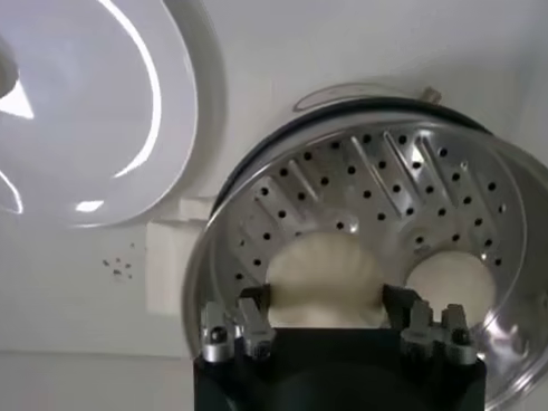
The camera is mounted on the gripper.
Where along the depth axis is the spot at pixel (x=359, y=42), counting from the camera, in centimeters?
38.0
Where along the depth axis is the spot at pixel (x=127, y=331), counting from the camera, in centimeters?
56.6
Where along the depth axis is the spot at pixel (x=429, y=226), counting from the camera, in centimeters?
30.6
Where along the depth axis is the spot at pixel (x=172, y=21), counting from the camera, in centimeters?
36.1
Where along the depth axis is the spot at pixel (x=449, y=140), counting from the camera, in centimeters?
27.3
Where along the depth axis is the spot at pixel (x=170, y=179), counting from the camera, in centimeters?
43.5
